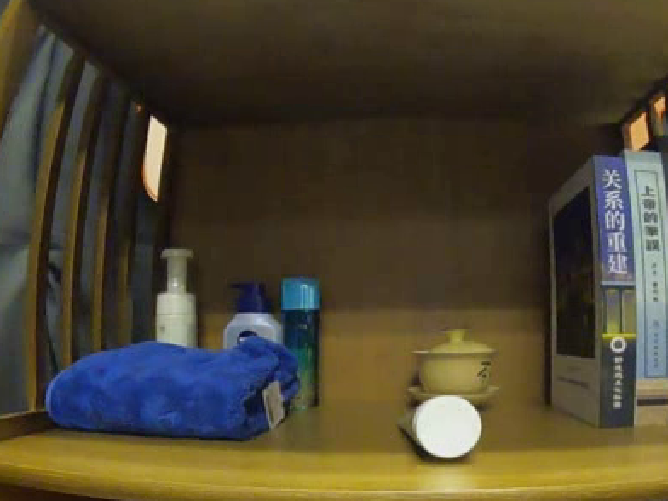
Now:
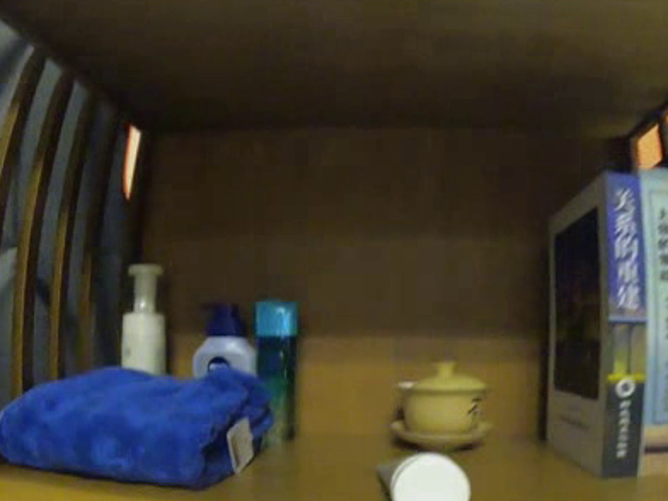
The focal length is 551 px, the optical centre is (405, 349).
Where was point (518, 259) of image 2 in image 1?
[521, 238]
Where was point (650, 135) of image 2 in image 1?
[639, 121]
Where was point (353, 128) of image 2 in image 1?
[365, 120]
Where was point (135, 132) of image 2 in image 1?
[162, 127]
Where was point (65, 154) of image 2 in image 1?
[103, 147]
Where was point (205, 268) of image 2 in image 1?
[232, 250]
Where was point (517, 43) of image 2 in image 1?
[512, 41]
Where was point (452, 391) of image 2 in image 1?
[463, 354]
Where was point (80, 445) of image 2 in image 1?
[133, 403]
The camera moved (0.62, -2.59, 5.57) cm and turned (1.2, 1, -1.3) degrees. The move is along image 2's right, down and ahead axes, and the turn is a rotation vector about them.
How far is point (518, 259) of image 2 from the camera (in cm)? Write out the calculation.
Match in image 1: (521, 238)
Lens distortion: too large to triangulate
Estimated depth ~ 65.3 cm
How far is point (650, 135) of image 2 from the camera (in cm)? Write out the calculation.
Match in image 1: (639, 121)
Lens distortion: too large to triangulate
Estimated depth ~ 56.2 cm
